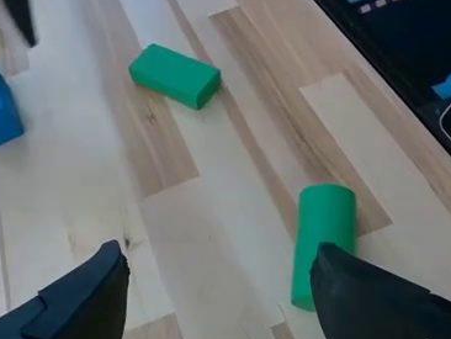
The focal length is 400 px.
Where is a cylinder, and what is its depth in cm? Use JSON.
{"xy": [327, 201], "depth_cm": 20.2}
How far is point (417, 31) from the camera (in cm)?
28.4
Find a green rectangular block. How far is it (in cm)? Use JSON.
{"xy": [165, 72], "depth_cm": 27.9}
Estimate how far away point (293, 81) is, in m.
0.278
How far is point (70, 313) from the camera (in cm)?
6.7
